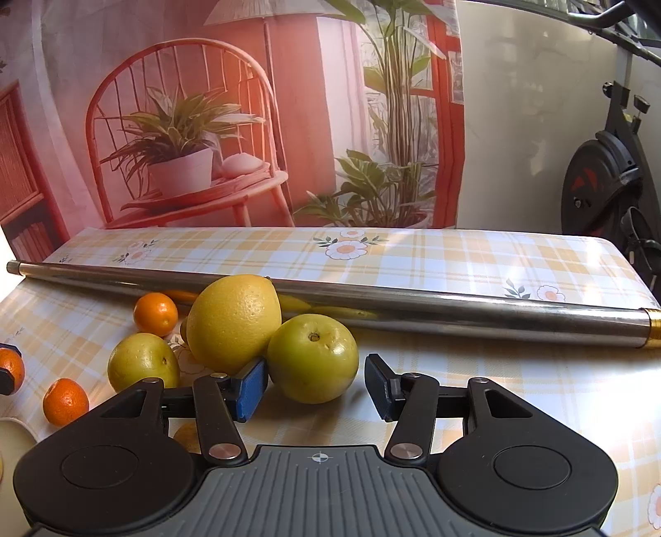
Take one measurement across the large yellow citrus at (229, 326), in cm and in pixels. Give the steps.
True size ≈ 5.8 cm
Edges: (205, 367), (259, 276)
Size in pixels = √((259 - 205)² + (367 - 276)²) = 106 px
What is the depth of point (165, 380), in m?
0.156
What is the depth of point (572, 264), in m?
0.219
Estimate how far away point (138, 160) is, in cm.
50.9
